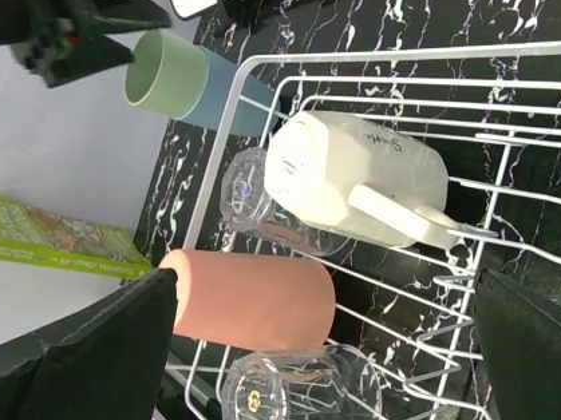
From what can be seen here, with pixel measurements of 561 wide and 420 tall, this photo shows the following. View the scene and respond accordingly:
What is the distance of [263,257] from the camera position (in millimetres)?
426

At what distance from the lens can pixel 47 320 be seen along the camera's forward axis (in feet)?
2.53

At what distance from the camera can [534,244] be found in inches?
13.13

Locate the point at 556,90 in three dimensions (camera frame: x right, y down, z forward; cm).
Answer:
(19.0, -8.3, 34.5)

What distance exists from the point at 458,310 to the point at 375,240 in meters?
0.08

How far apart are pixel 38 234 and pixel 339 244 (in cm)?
41.5

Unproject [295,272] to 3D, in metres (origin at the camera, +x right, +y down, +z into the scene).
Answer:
(0.012, 0.050, 0.424)

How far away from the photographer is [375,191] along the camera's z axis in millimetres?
312

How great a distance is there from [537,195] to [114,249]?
1.887 feet

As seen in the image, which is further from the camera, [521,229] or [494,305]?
[521,229]

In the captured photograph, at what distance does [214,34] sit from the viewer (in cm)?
74.8

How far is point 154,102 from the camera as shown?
504 millimetres

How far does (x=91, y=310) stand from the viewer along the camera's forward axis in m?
0.12

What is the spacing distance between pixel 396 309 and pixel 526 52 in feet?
0.73

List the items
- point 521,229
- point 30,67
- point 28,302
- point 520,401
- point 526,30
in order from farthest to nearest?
1. point 28,302
2. point 30,67
3. point 526,30
4. point 521,229
5. point 520,401

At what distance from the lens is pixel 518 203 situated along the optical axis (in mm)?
349

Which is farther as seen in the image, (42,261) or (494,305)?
(42,261)

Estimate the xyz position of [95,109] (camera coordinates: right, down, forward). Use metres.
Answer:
(-0.257, -0.141, 0.758)

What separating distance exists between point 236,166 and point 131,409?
31.2cm

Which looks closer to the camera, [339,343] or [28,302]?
[339,343]

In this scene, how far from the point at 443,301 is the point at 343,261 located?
10.9 centimetres

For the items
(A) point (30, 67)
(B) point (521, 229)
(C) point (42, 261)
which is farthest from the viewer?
(C) point (42, 261)

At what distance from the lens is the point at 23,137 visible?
28.14 inches
